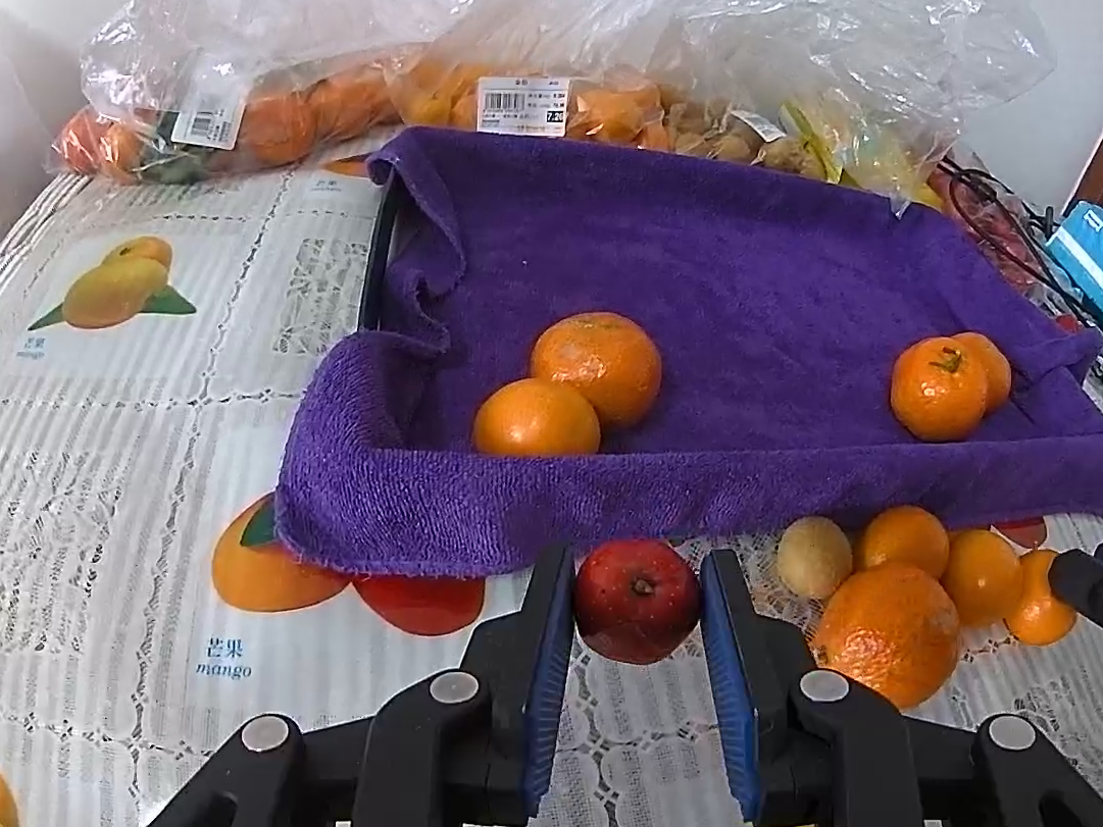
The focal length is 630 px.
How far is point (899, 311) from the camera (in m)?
0.325
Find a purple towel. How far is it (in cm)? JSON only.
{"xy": [748, 272], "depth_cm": 30.9}
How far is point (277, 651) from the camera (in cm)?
13.7
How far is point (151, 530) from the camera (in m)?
0.145
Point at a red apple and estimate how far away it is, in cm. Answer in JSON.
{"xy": [636, 614], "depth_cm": 10.5}
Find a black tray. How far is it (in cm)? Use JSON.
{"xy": [375, 252], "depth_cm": 20.5}
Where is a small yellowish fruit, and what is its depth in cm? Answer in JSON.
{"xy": [814, 558], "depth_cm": 18.1}
